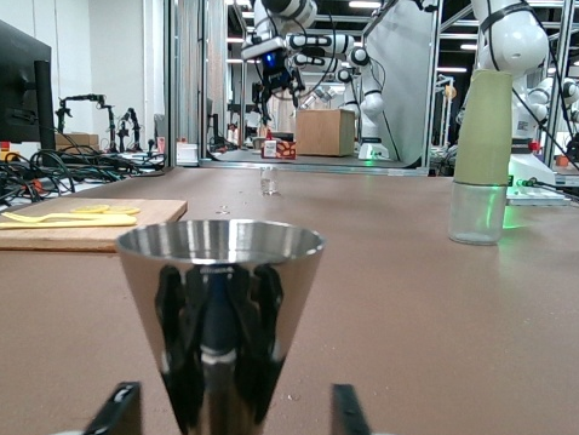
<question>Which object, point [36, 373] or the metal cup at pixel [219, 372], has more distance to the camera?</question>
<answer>point [36, 373]</answer>
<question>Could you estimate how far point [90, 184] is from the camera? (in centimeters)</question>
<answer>122.5 centimeters</answer>
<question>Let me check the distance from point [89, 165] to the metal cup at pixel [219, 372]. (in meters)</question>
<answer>1.423 meters</answer>
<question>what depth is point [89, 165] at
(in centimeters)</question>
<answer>138.9 centimeters</answer>
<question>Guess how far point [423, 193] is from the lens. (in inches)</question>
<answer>49.8 inches</answer>
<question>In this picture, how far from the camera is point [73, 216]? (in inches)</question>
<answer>24.0 inches</answer>
